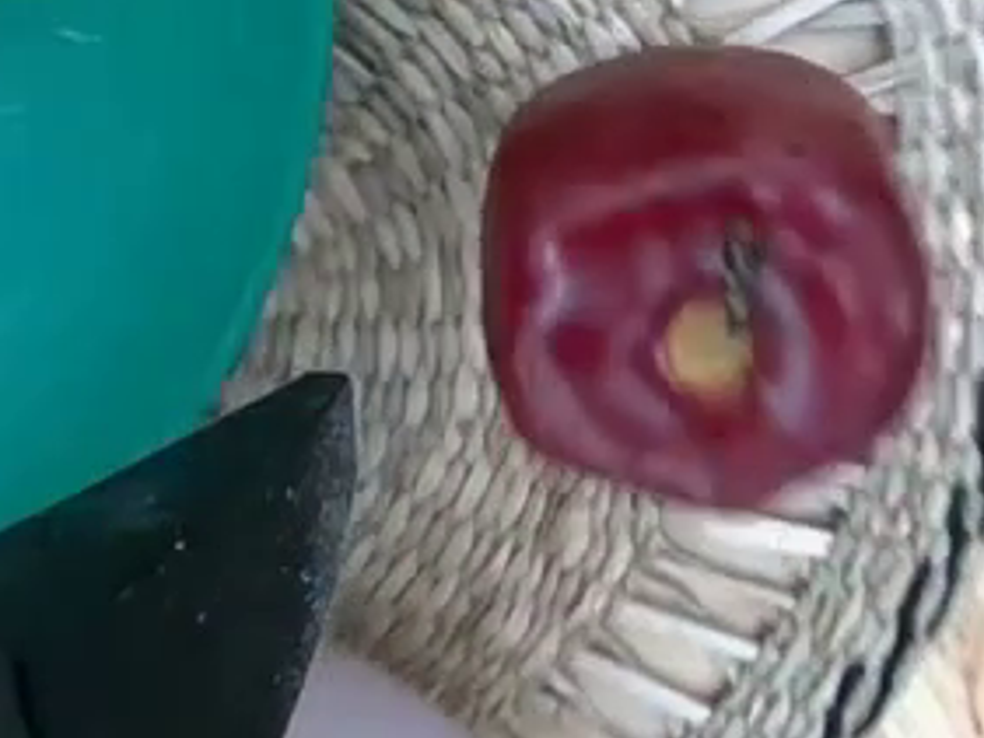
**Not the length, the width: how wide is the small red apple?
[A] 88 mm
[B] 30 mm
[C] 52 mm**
C

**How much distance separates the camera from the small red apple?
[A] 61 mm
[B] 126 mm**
B

